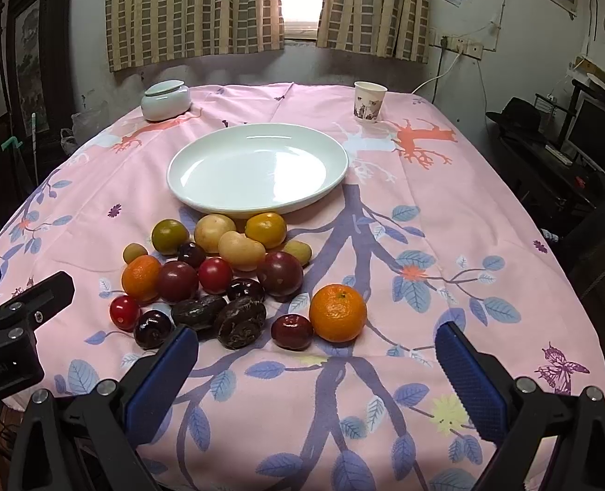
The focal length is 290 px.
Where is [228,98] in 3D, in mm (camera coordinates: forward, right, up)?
(698, -208, 405)

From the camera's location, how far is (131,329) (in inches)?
8.52

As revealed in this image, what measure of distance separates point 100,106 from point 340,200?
125.9 cm

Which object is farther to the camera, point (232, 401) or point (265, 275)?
point (265, 275)

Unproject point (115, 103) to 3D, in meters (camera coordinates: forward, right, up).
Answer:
(1.214, -1.074, 0.797)

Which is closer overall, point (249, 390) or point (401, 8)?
point (249, 390)

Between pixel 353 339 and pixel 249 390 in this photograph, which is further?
pixel 353 339

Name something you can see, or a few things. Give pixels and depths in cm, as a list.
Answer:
- paper cup (369,101): 54.0 cm
- bare white oval plate (257,171): 40.9 cm
- desk (484,201): 36.1 cm
- dark plum (153,329): 20.3 cm

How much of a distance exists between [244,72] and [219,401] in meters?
1.370

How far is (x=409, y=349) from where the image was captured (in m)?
0.217

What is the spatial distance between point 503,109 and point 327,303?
4.981 ft

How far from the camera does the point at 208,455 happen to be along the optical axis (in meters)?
0.141

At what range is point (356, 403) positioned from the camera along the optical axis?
0.172 meters

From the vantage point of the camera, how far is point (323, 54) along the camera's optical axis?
1077 mm

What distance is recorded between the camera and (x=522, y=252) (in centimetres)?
28.1

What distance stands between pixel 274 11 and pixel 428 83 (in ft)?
2.524

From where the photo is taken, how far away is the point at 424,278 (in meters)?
0.264

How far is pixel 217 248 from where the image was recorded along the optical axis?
26.6 cm
